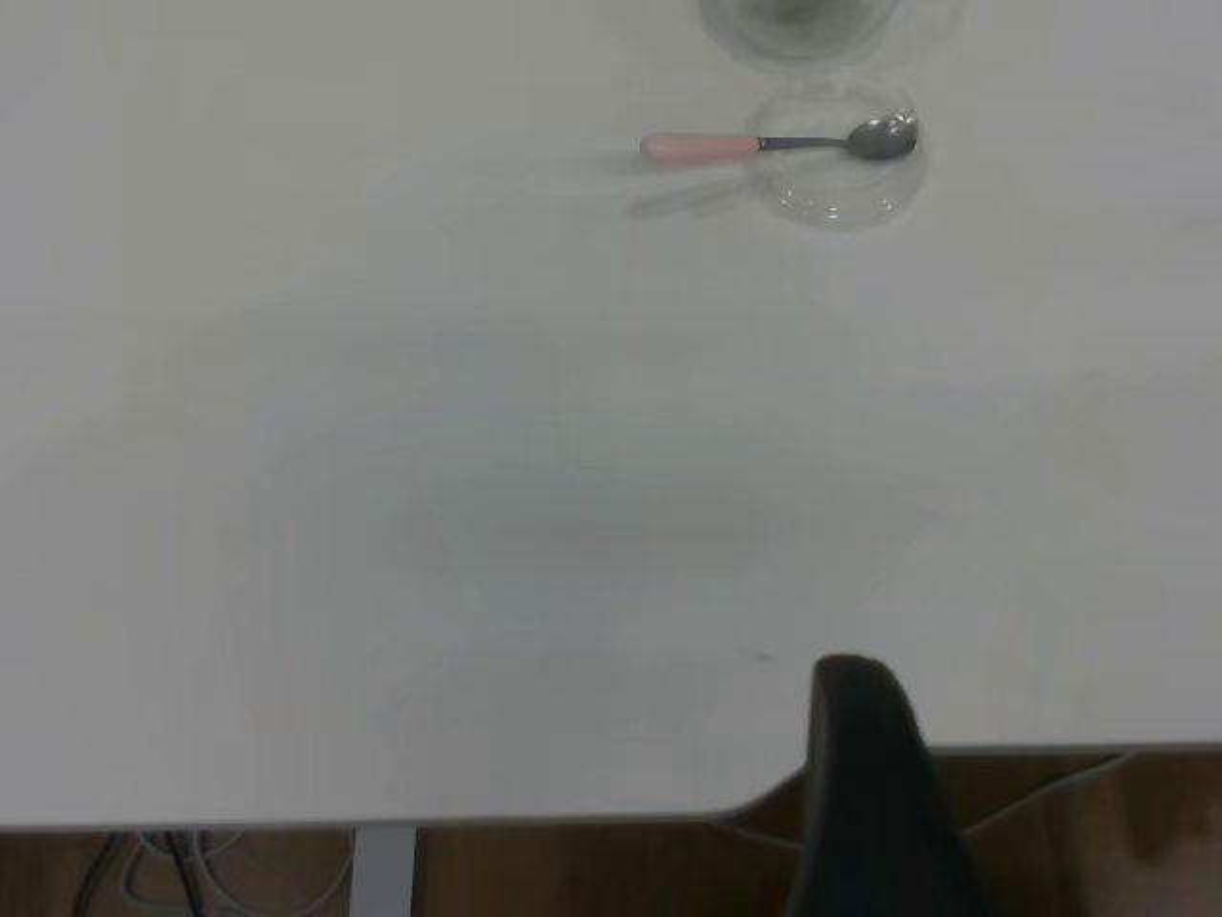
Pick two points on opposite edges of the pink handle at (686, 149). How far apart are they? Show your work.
Actual size ≈ 5.6 cm
Endpoints: (640, 149), (757, 149)
Size in pixels = 757 − 640 = 117 px
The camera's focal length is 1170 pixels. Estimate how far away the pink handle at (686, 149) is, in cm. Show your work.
Distance from the camera = focal length × actual size ÷ size in pixels = 1170 × 5.6 ÷ 117 = 56.0 cm
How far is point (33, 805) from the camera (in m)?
0.449
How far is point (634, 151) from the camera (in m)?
0.575
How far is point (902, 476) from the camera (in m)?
0.503
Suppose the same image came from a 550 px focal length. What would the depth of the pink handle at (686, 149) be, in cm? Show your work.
Distance from the camera = focal length × actual size ÷ size in pixels = 550 × 5.6 ÷ 117 = 26.3 cm
